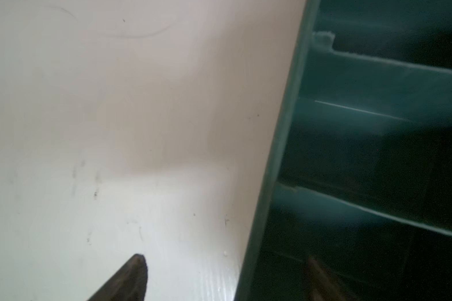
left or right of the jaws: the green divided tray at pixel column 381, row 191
right
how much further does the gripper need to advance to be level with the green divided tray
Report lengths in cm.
5.6
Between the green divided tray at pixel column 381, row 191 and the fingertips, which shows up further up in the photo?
the green divided tray at pixel column 381, row 191
